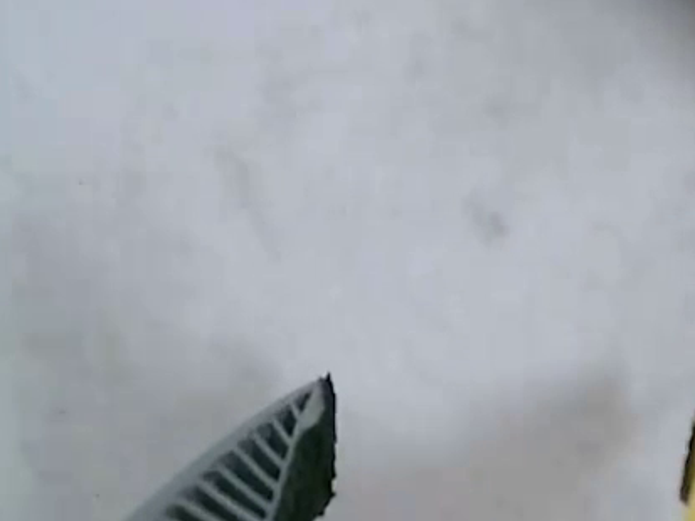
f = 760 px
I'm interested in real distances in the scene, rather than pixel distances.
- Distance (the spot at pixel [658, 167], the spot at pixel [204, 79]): 12.1 centimetres
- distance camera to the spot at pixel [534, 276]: 17.2 centimetres
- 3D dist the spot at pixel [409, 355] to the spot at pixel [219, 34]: 10.4 centimetres
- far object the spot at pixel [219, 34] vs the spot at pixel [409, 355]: The spot at pixel [219, 34]
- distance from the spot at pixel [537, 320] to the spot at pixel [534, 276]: 1.0 centimetres
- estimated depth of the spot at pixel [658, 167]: 16.9 centimetres
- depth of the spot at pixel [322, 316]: 18.9 centimetres
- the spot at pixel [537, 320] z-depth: 17.0 centimetres
